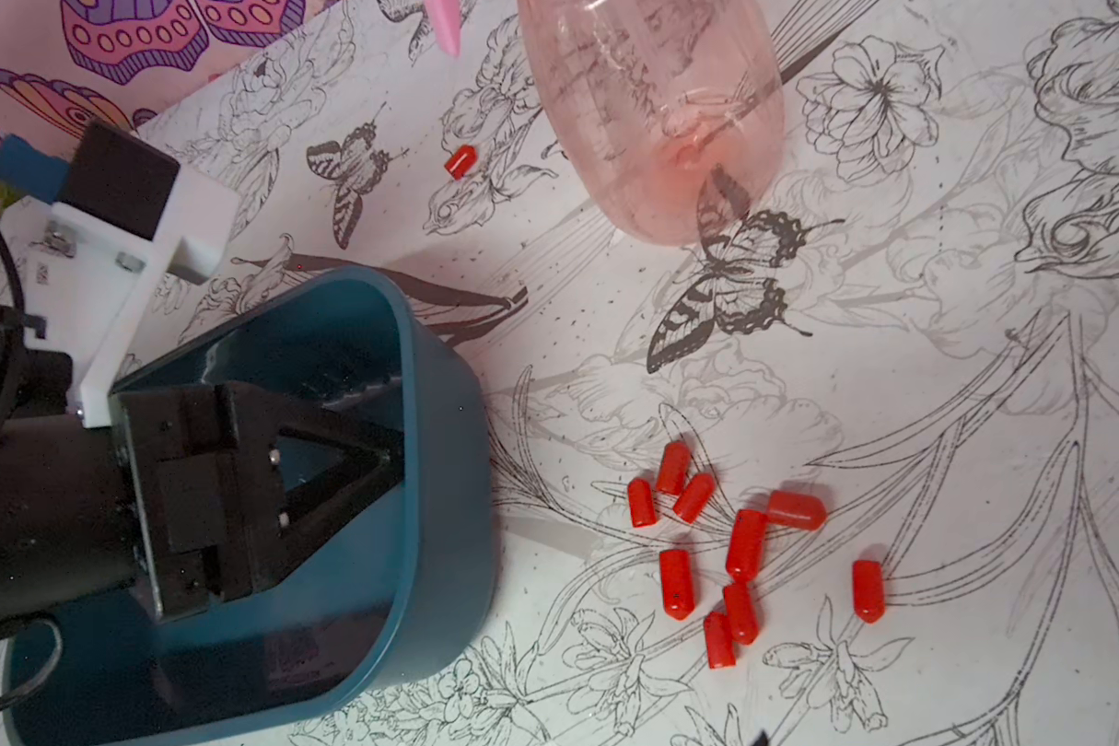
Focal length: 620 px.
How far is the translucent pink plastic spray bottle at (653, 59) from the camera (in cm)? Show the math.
Real span ~ 7.9 cm
Endpoints: (539, 93), (765, 27)
Span in the image = sqrt((765 - 539)**2 + (93 - 27)**2) = 235 px
Depth = focal length * real span / span in the image = 620 * 7.9 / 235 = 20.8 cm
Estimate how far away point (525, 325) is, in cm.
29.5
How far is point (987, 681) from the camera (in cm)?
18.5
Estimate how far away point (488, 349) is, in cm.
30.1
